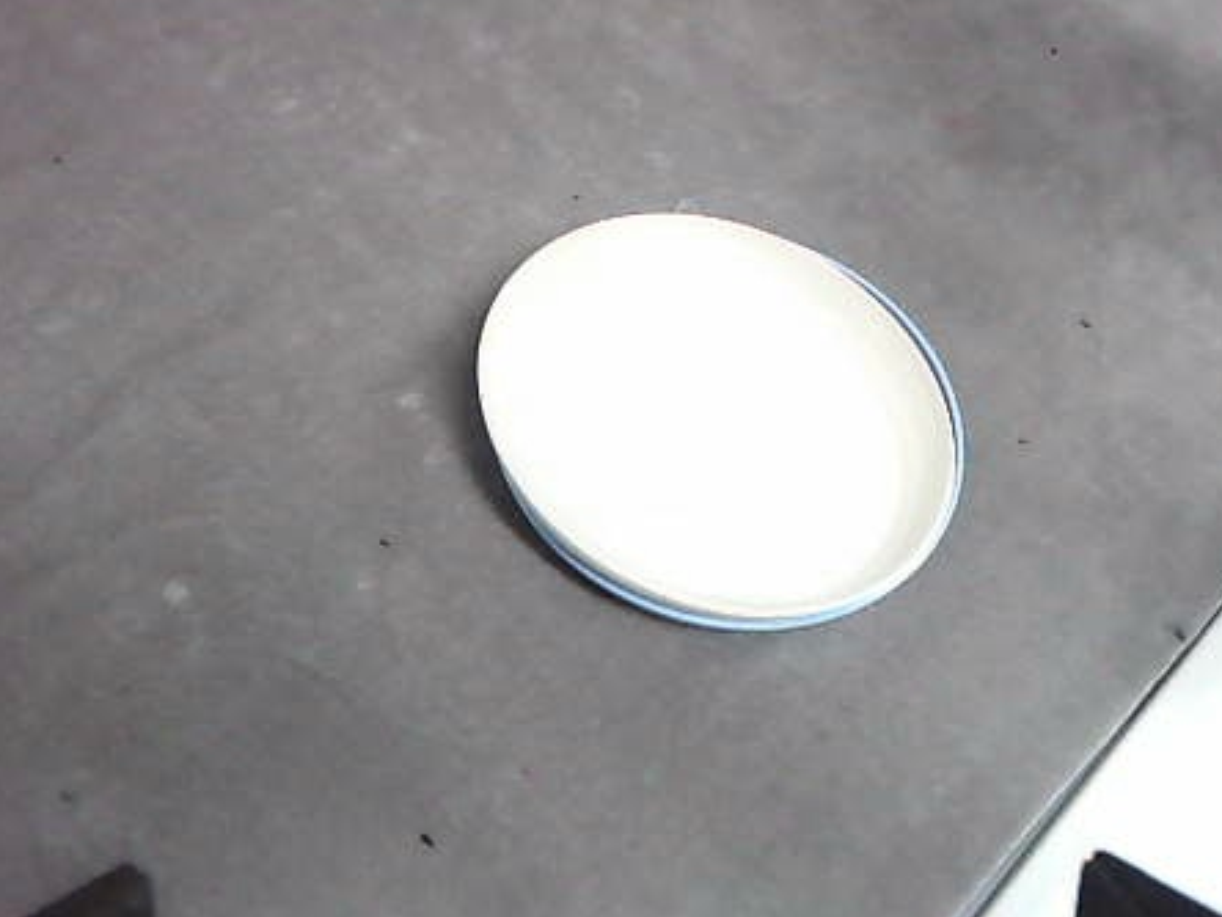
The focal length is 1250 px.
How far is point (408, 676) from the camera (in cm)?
47.0
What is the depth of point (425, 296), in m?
0.555
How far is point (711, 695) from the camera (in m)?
0.486
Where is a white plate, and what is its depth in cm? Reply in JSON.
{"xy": [725, 428], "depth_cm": 53.2}
